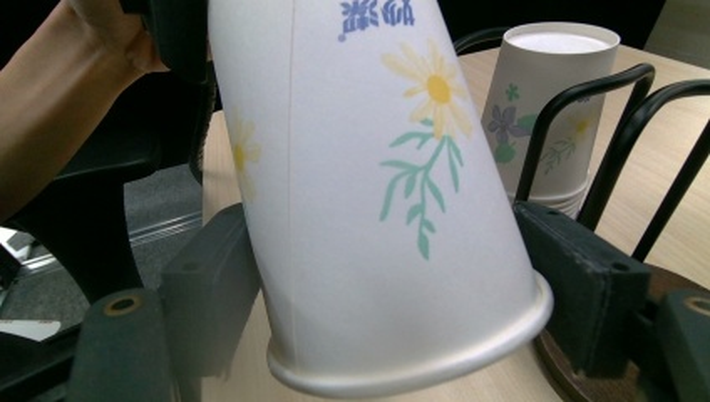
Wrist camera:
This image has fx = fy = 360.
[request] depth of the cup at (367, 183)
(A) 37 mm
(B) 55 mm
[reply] B
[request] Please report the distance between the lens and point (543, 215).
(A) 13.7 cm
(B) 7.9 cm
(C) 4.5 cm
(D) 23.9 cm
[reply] B
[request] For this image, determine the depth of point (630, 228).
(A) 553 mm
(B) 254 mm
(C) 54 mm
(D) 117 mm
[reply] B
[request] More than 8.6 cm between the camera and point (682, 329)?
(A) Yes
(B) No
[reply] B
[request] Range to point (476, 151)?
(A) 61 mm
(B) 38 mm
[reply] A
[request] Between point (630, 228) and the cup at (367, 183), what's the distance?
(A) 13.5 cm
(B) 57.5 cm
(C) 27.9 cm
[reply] C
